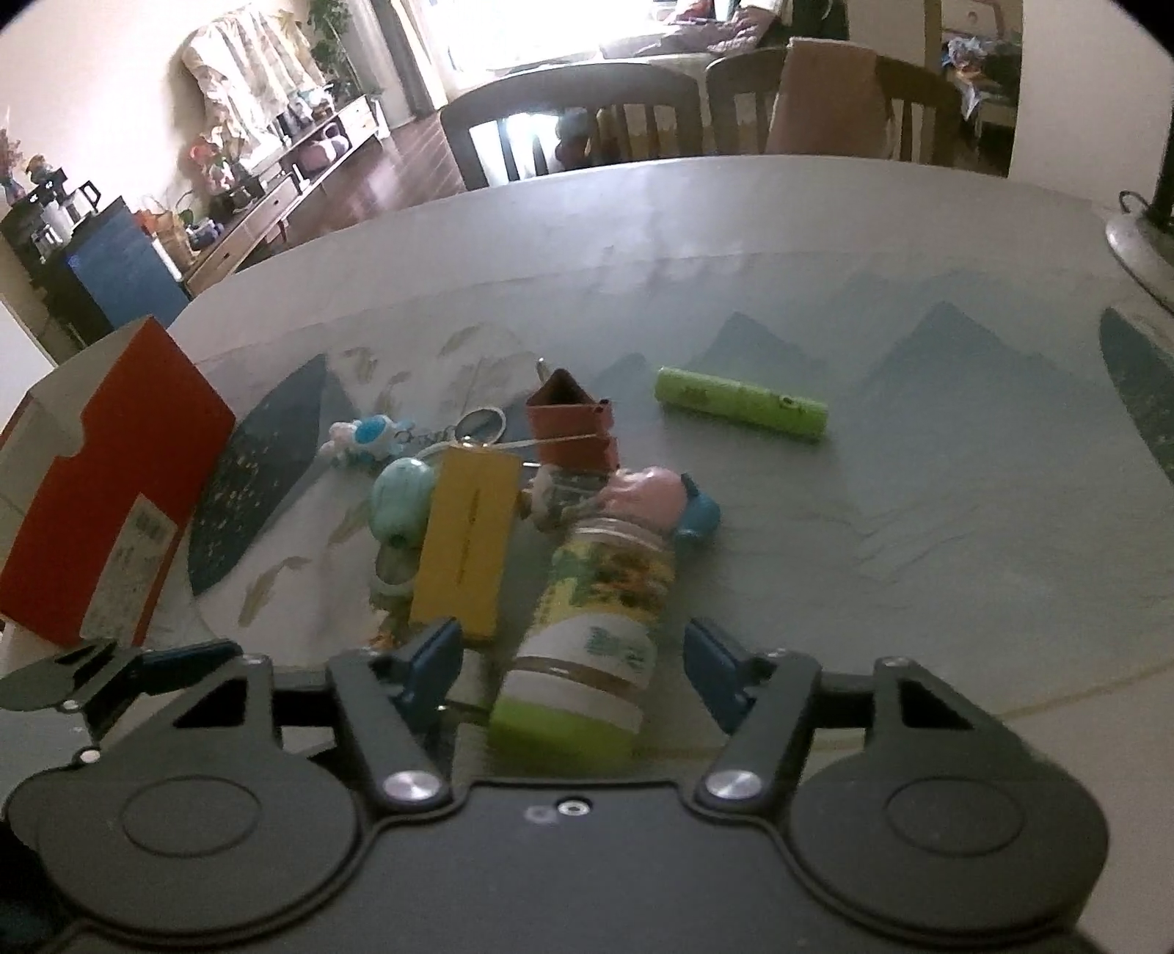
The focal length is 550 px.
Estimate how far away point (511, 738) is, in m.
0.140
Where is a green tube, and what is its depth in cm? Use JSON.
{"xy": [742, 404], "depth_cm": 23.1}
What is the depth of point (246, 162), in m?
2.296
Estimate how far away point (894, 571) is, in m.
0.187
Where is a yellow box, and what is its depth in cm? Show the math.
Pixel: (465, 543)
Opposite edges: (425, 536), (506, 552)
Apparent size = sqrt((506 - 425)^2 + (552 - 536)^2) = 83 px
Actual size: about 3.0 cm
Depth = focal length * actual size / apparent size = 550 * 3.0 / 83 = 19.9 cm
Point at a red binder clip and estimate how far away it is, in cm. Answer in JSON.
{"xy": [577, 425], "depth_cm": 20.4}
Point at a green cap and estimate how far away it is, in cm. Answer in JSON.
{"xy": [565, 730], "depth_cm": 13.7}
